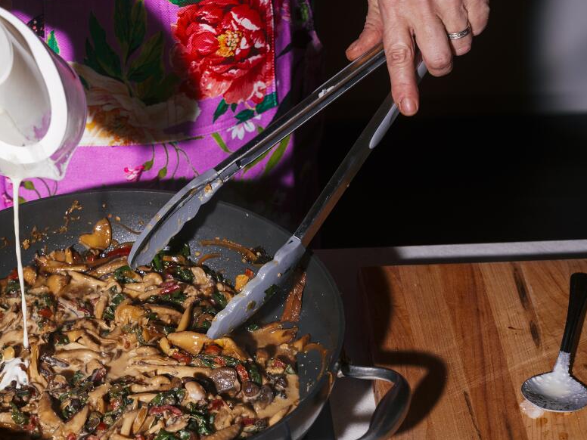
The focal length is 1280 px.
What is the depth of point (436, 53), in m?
0.96
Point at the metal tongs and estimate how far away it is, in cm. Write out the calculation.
Position in the image: (243, 159)
Edge pixels: (139, 264), (420, 63)
Apparent size = sqrt((420 - 139)**2 + (264 - 63)**2) = 345 px
Real size ~ 25.4 cm
Distance from the camera = focal length * real size / apparent size = 1280 * 25.4 / 345 = 94.2 cm
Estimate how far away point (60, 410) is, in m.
0.92
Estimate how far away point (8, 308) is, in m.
1.01
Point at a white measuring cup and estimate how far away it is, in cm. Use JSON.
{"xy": [4, 88], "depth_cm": 78.0}
